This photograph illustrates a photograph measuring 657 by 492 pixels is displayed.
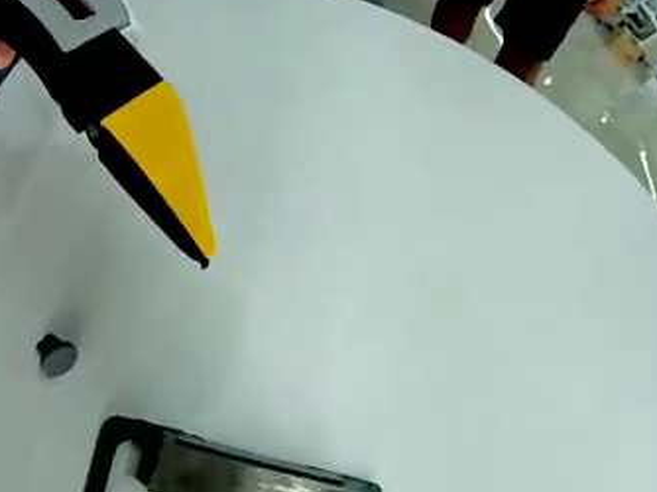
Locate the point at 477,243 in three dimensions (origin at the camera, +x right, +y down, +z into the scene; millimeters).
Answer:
(99, -6, 265)

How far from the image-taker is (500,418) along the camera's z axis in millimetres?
224

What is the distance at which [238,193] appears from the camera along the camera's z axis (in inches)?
8.75

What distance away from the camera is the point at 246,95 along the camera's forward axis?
0.835ft

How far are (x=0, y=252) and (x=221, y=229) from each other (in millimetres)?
120

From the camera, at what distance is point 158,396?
0.549 feet

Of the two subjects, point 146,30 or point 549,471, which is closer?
point 549,471

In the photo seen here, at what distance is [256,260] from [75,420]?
119 millimetres

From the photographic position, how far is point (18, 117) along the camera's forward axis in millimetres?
203

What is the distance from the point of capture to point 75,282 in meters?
0.175

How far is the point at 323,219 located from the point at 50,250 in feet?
0.483

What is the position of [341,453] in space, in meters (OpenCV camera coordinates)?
(0.010, 0.099, 0.185)

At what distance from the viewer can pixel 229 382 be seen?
0.181 meters

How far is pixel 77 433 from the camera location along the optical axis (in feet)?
0.484

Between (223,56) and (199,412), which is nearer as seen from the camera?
(199,412)

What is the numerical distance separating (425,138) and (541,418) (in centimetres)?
20.1

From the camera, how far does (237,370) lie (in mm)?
184

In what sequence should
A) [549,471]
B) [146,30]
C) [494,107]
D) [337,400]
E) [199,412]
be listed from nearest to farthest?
1. [199,412]
2. [337,400]
3. [549,471]
4. [146,30]
5. [494,107]

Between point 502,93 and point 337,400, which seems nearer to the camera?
point 337,400

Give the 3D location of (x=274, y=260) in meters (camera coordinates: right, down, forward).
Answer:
(-0.028, 0.008, 0.213)

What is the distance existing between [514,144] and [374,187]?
0.536 feet

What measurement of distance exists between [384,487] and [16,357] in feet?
0.648

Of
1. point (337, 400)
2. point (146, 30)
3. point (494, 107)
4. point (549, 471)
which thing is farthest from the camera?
point (494, 107)
